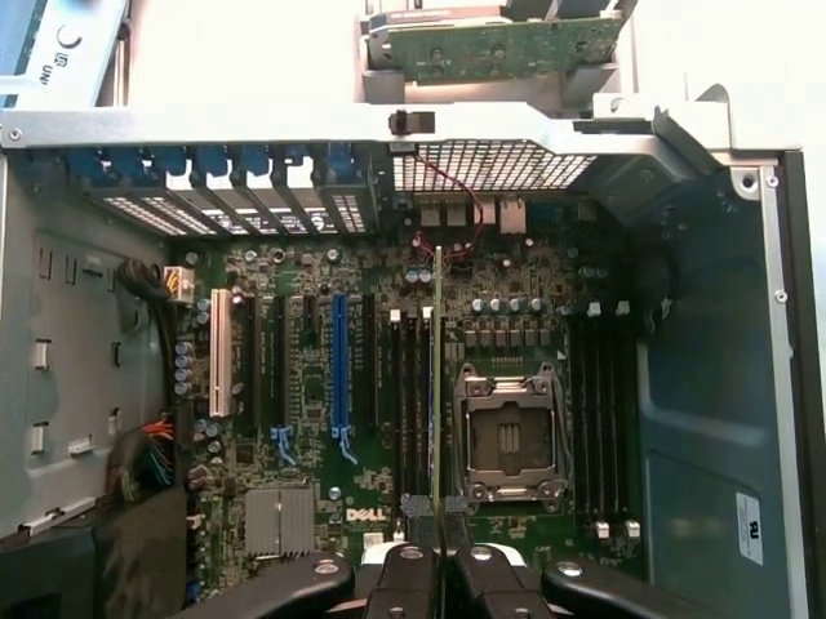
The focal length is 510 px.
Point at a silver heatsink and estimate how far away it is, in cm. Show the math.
Location: (280, 522)
Opposite edges: (245, 521), (314, 521)
Span in the image = 314 − 245 = 69 px
Real span ≈ 4.5 cm
Depth = focal length × real span ÷ span in the image = 510 × 4.5 ÷ 69 = 33.3 cm
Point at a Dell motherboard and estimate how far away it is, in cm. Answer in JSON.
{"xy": [368, 495], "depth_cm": 34.8}
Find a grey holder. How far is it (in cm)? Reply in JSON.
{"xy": [385, 88], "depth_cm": 36.4}
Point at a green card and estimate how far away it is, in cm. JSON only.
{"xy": [497, 44], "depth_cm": 32.9}
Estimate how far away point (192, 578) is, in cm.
33.5
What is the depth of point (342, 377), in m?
0.345
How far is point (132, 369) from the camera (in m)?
0.313
